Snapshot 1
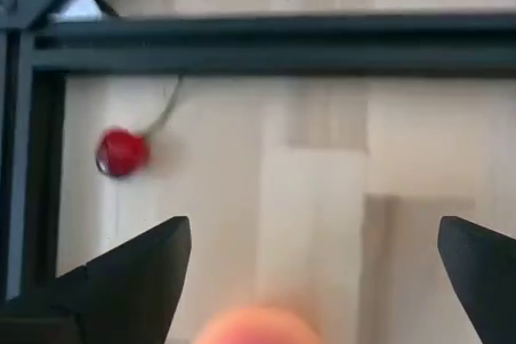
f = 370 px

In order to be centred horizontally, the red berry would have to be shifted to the right.
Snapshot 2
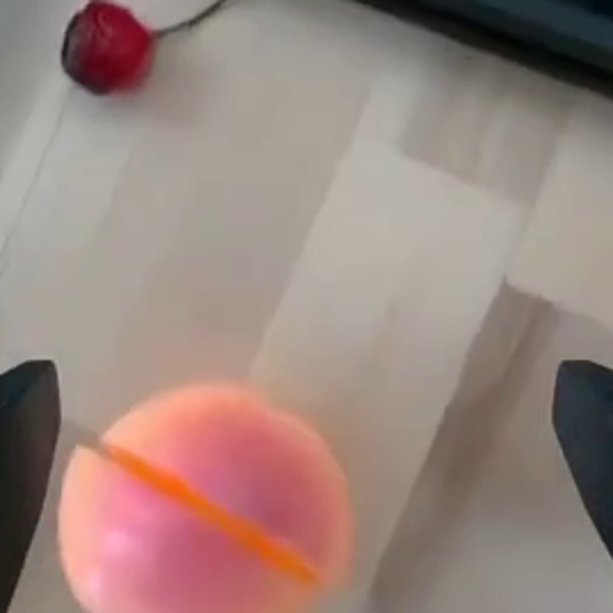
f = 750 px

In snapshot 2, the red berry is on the left.
